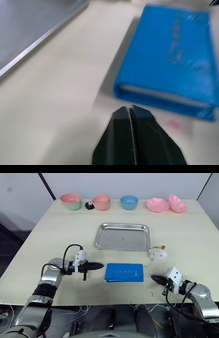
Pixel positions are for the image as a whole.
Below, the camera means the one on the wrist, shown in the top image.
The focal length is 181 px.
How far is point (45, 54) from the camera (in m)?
0.196
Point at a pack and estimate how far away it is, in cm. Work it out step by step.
Location: (174, 78)
Opposite edges: (128, 46), (217, 68)
Size in pixels = √((217 − 128)² + (68 − 46)²) = 92 px
Actual size ≈ 8.2 cm
Distance from the camera = focal length × actual size / size in pixels = 181 × 8.2 / 92 = 16.1 cm
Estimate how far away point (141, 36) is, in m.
0.191
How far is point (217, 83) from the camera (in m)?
0.146
